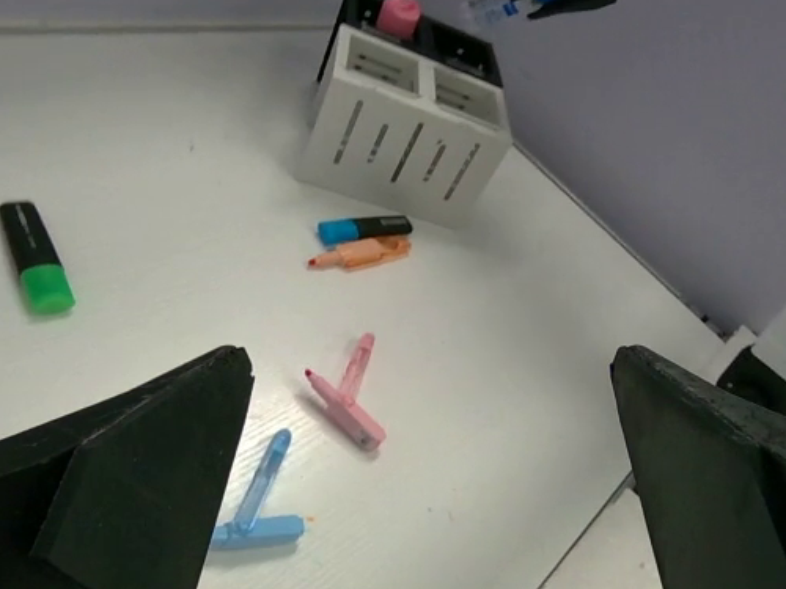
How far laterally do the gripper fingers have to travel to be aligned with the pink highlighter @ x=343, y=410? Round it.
3 inches left
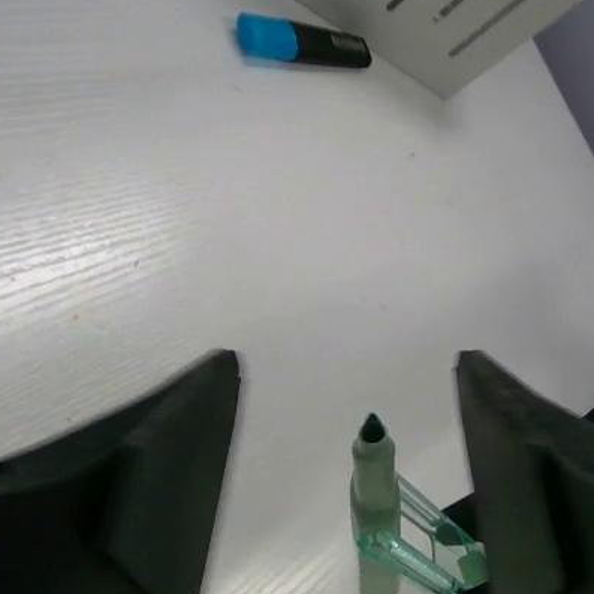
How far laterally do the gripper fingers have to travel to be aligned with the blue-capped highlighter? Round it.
2 inches left
